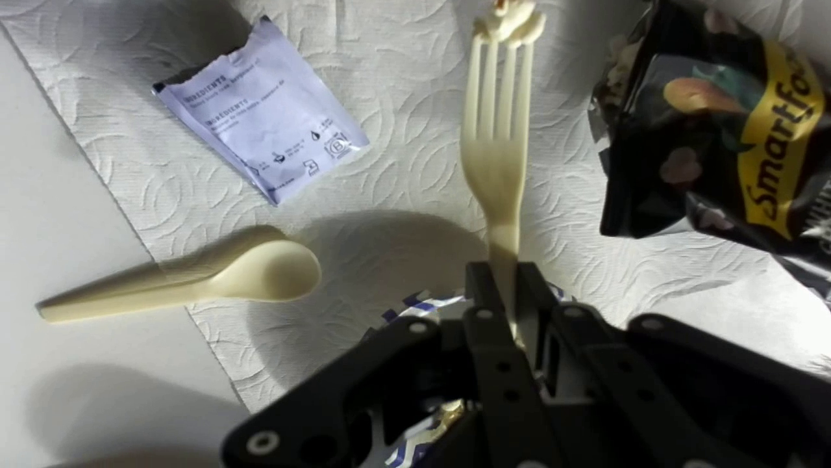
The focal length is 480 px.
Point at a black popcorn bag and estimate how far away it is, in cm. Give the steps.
Pixel: (714, 119)
Opposite edges: (702, 231), (761, 38)
Apparent span = sqrt((761 - 702)**2 + (231 - 38)**2) = 202 px
True span ~ 8.6 cm
Distance = focal length * true span / apparent span = 480 * 8.6 / 202 = 20.4 cm
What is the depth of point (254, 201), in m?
0.237
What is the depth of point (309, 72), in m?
0.203
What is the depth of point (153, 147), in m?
0.220
